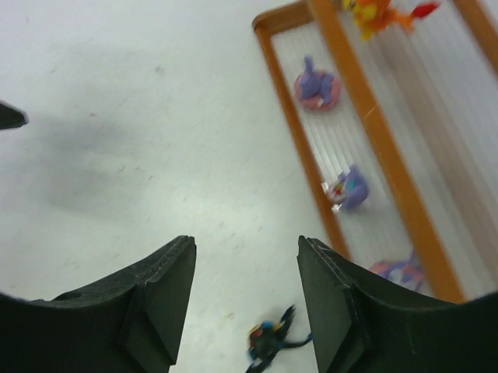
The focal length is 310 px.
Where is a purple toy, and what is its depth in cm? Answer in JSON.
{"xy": [350, 190], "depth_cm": 35.5}
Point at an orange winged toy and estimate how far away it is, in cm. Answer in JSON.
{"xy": [372, 15], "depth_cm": 29.6}
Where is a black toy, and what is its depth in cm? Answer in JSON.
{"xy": [267, 336], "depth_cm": 34.8}
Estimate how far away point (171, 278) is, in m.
0.10
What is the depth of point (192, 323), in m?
0.40
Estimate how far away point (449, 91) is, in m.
0.41
